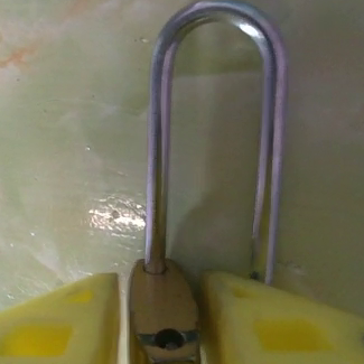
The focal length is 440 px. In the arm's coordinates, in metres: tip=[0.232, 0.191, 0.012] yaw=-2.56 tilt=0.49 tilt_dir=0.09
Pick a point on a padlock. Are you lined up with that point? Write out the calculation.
Padlock: pixel (163, 316)
Spot straight below the gripper: (163, 291)
Offset right in the image ≈ 0.004 m
Offset up in the image ≈ 0.002 m
Image right, in the arm's axes = (cos(yaw), sin(yaw)) = (cos(-2.56), sin(-2.56)) = (-0.836, -0.549)
Image up, in the arm's axes = (-sin(yaw), cos(yaw)) = (0.549, -0.836)
Move = offset right × image right + offset up × image up = 0.004 × (-0.836, -0.549) + 0.002 × (0.549, -0.836) = (-0.002, -0.004) m
Target = tip + move = (0.232, 0.191) + (-0.002, -0.004) = (0.230, 0.187) m
Distance to move = √((-0.002)² + (-0.004)²) = 0.004 m
Lined up (within 0.02 m)? 0.004 < 0.02, so yes
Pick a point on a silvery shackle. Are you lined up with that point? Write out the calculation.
Silvery shackle: pixel (154, 142)
Spot straight below the gripper: (163, 291)
Offset right in the image ≈ -0.003 m
Offset up in the image ≈ 0.032 m
Image right, in the arm's axes = (cos(yaw), sin(yaw)) = (cos(-2.56), sin(-2.56)) = (-0.836, -0.549)
Image up, in the arm's axes = (-sin(yaw), cos(yaw)) = (0.549, -0.836)
Move = offset right × image right + offset up × image up = -0.003 × (-0.836, -0.549) + 0.032 × (0.549, -0.836) = (0.020, -0.025) m
Target = tip + move = (0.232, 0.191) + (0.020, -0.025) = (0.252, 0.166) m
Distance to move = √(0.020² + (-0.025)²) = 0.032 m
Lined up (within 0.02 m)? 0.032 ≥ 0.02, so no
